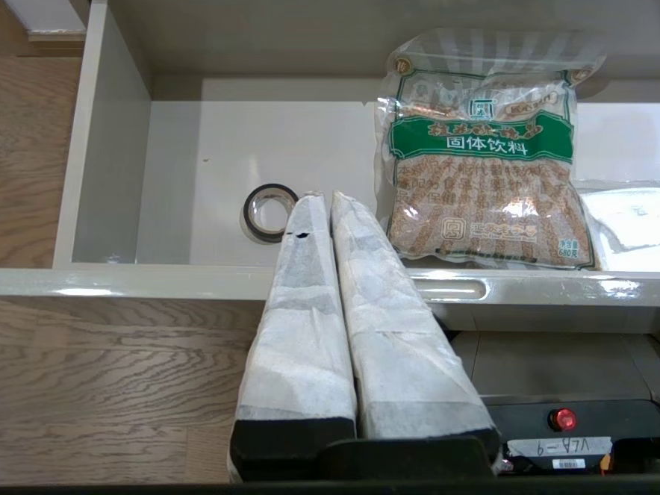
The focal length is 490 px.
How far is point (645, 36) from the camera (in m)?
0.52
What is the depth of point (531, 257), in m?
0.48
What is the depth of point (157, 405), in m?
0.90
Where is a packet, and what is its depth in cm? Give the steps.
Position in the image: (483, 174)
Edge pixels: (378, 144), (574, 150)
Size in pixels = sqrt((574 - 378)^2 + (150 - 144)^2) = 196 px
Physical size ≈ 20.8 cm
Depth = focal length * physical size / size in pixels = 490 * 20.8 / 196 = 52.0 cm
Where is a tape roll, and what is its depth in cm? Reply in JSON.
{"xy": [270, 210], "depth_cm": 56.4}
